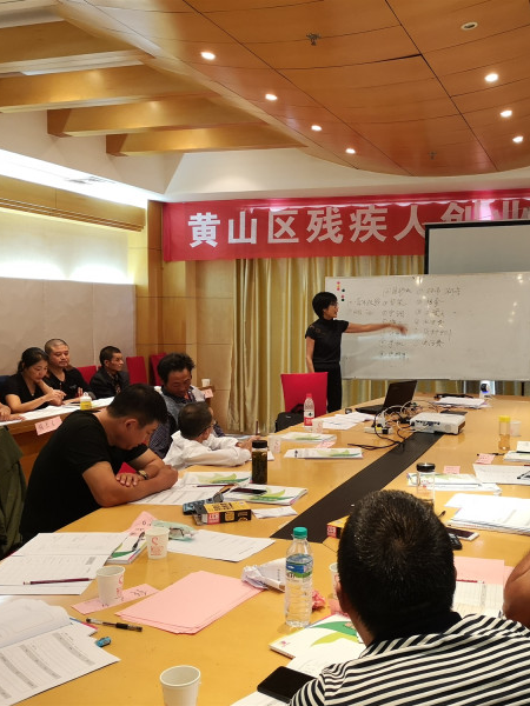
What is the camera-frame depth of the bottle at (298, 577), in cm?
173.9
